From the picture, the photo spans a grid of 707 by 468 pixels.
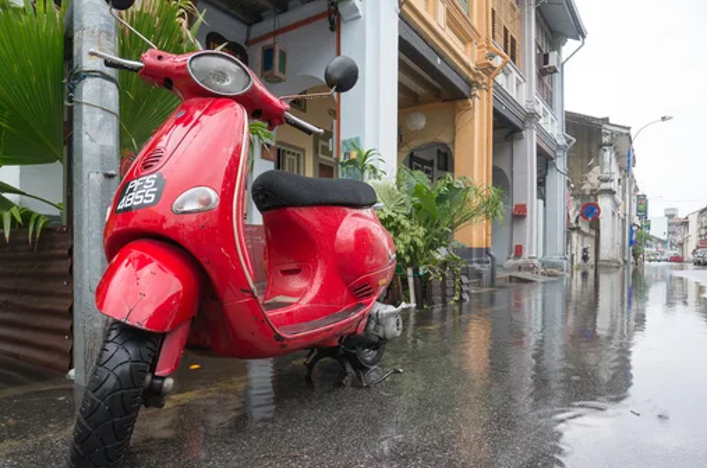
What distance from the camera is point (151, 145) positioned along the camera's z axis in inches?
85.5

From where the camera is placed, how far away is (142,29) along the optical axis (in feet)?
11.0

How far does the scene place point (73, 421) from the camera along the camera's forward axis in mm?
2499

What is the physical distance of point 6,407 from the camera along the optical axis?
108 inches

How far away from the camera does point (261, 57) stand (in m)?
8.39

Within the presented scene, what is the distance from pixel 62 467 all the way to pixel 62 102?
7.90 ft

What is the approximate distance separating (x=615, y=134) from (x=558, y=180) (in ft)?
50.8

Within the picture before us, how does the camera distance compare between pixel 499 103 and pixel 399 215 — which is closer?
pixel 399 215

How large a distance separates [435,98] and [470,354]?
8974 mm

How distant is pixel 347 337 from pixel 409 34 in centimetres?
714

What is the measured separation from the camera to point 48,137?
344 centimetres

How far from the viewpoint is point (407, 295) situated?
6.95 metres

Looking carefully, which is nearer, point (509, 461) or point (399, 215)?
point (509, 461)

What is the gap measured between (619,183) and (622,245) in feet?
15.9

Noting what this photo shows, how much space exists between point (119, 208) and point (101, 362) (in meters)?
0.63

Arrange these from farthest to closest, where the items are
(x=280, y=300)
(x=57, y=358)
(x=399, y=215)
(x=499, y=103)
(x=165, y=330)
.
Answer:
(x=499, y=103)
(x=399, y=215)
(x=57, y=358)
(x=280, y=300)
(x=165, y=330)

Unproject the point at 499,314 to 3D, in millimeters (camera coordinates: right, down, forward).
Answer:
(1948, 1068, 6859)

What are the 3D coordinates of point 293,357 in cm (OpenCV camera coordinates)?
(-47, 97, 402)

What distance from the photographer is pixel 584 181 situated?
32.1 meters

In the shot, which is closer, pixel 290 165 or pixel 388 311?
pixel 388 311

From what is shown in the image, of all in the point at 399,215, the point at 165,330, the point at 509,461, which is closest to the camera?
the point at 165,330

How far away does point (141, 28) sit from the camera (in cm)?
333

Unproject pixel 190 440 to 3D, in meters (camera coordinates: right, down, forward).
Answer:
(-0.73, 0.92, 2.27)
